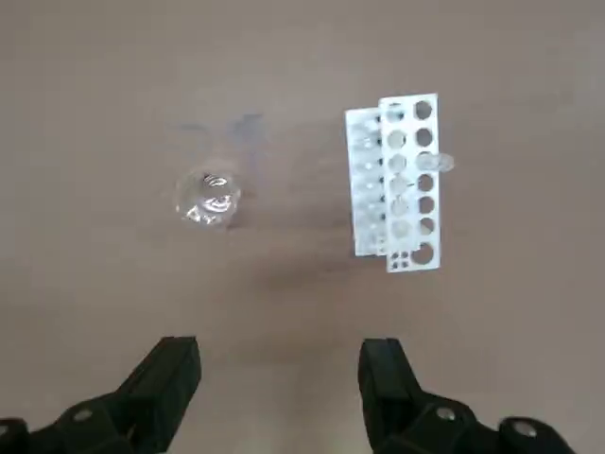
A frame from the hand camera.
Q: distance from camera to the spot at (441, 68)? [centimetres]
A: 52.5 cm
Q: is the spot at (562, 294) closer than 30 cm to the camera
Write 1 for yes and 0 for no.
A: 0
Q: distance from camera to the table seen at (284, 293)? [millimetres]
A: 584 mm
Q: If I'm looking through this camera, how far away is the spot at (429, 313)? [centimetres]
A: 59.9 cm
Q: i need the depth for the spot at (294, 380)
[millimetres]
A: 615 mm
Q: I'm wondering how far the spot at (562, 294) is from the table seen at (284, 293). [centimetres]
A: 46.0 cm
